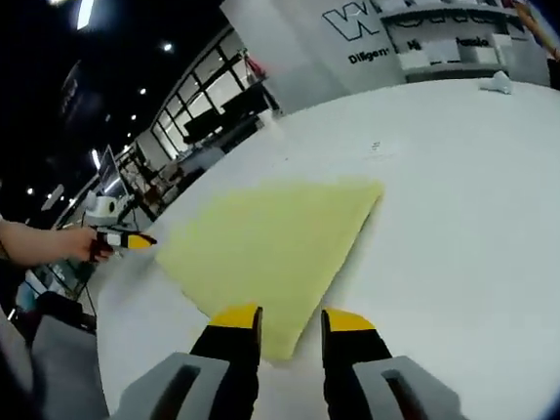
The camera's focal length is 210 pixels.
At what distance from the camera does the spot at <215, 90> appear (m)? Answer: 3.733 meters
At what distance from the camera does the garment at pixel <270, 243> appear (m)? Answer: 0.237 meters
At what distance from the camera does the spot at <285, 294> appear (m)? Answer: 0.170 meters
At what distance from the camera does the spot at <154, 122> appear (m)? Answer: 5.290 meters
